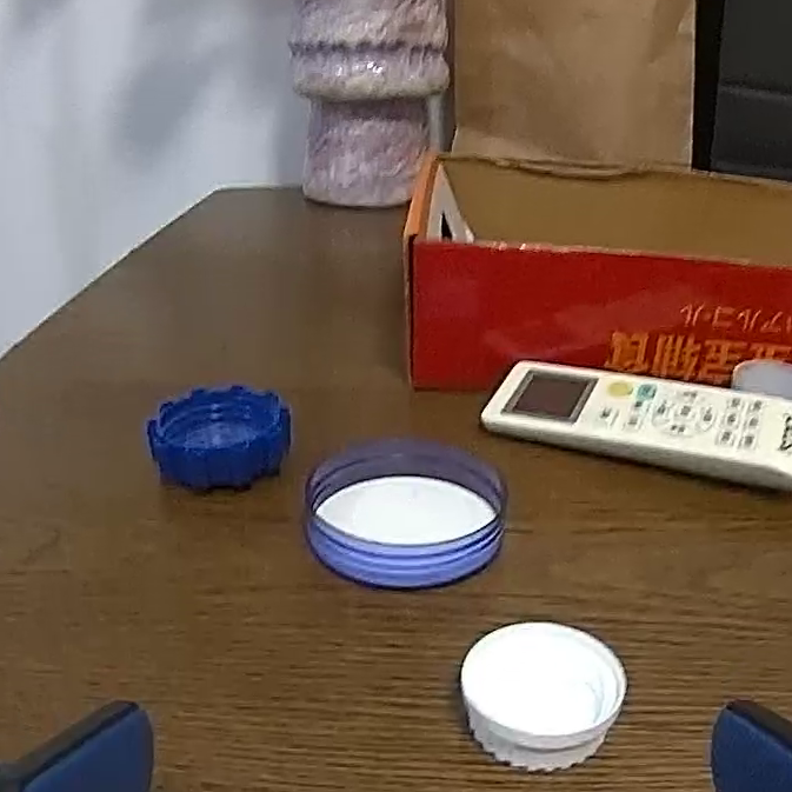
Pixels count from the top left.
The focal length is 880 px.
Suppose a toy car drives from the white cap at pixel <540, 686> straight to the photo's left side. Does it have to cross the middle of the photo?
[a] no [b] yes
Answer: [b] yes
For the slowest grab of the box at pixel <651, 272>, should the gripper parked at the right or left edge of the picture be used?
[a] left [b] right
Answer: [a] left
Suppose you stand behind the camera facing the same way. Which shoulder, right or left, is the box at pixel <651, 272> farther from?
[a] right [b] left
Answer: [b] left
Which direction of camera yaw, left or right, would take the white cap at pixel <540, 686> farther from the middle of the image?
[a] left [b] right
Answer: [a] left
